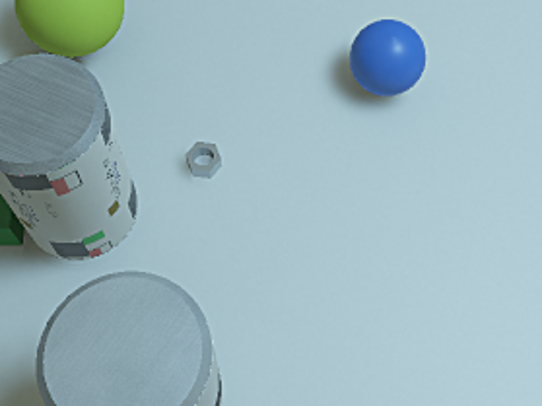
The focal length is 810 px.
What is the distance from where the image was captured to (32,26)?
19.37 inches

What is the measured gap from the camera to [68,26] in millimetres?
487

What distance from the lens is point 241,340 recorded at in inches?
18.09

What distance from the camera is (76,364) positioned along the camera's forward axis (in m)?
0.34

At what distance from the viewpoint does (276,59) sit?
1.756 feet

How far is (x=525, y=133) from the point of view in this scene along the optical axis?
1.688 feet

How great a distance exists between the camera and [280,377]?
1.481ft
